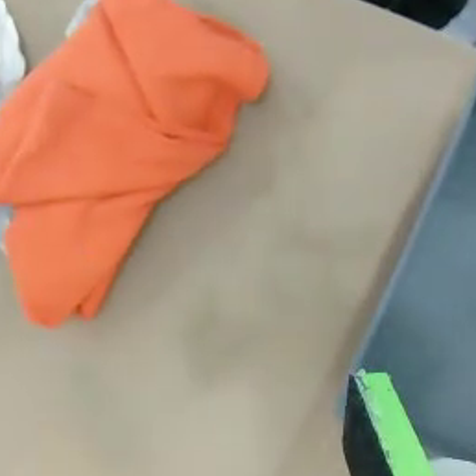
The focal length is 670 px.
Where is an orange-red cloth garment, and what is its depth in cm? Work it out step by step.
Pixel: (131, 107)
Edge pixels: (13, 274), (187, 9)
Size in pixels = sqrt((187 - 13)^2 + (274 - 9)^2) = 317 px
True size: about 26.4 cm
Distance from the camera = focal length * true size / size in pixels = 670 * 26.4 / 317 = 55.8 cm
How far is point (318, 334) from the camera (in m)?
0.555
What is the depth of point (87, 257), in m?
0.541
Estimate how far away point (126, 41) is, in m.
0.528
